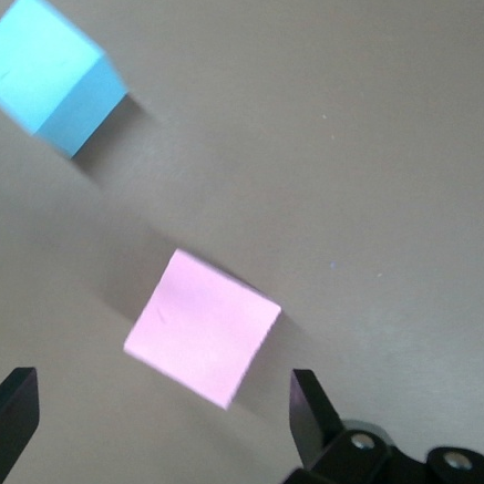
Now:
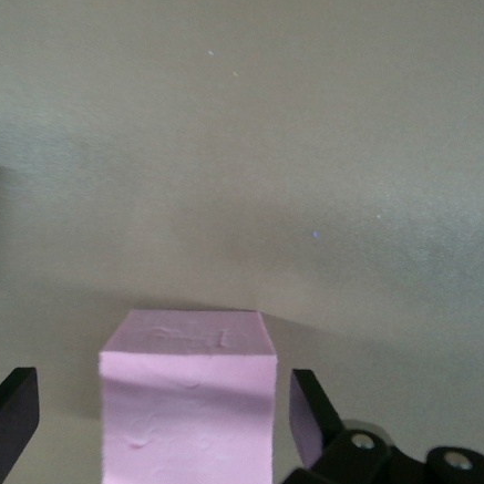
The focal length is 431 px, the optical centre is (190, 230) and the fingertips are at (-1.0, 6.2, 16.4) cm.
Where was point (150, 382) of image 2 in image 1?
[195, 285]
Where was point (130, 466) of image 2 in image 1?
[154, 331]
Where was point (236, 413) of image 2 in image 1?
[237, 331]
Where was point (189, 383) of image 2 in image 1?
[218, 298]
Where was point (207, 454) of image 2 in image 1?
[207, 350]
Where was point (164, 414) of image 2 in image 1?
[192, 310]
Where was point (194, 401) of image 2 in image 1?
[215, 311]
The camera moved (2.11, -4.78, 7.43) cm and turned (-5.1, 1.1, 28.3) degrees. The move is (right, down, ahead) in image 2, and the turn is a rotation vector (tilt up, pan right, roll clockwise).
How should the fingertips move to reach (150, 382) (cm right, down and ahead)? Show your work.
Match in image 1: (195, 285)
Lens distortion: small
Without the rotation = (195, 285) rotated by (5.1, -1.1, -28.3) degrees = (203, 241)
Shift in y = 241 - 382 = -141 px
Pixels from centre = 241 - 230 = 11 px
Depth = (focal length * move down - pixels from centre * move ahead) / shift = (431 * (-4.78) - 11 * 7.43) / (-141) = (-2060.18 - 81.73) / (-141) = -2141.91 / (-141) = 15.2 cm
Right of the camera = (x - centre x) * depth / focal length = (150 - 190) * 15.2 / 431 = -1.4 cm
Down from the camera = (y - centre y) * depth / focal length = (382 - 230) * 15.2 / 431 = 5.4 cm
From the fingertips = (right, down, depth) - fingertips = (-1.4, 5.4, 15.2) - (-1.0, 6.2, 16.4) = (-0.4, -0.8, -1.2) cm
Between the fingers? yes
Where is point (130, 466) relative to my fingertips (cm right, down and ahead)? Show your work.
Match in image 1: (154, 331)
Lens distortion: small
Without the rotation = (154, 331) rotated by (5.1, -1.1, -28.3) degrees = (189, 300)
Shift in y = 300 - 466 = -166 px
Pixels from centre = 300 - 230 = 70 px
Depth = (focal length * move down - pixels from centre * move ahead) / shift = (431 * (-4.78) - 70 * 7.43) / (-166) = (-2060.18 - 520.1) / (-166) = -2580.28 / (-166) = 15.5 cm
Right of the camera = (x - centre x) * depth / focal length = (130 - 190) * 15.5 / 431 = -2.2 cm
Down from the camera = (y - centre y) * depth / focal length = (466 - 230) * 15.5 / 431 = 8.5 cm
From the fingertips = (right, down, depth) - fingertips = (-2.2, 8.5, 15.5) - (-1.0, 6.2, 16.4) = (-1.2, 2.3, -0.9) cm
Between the fingers? no
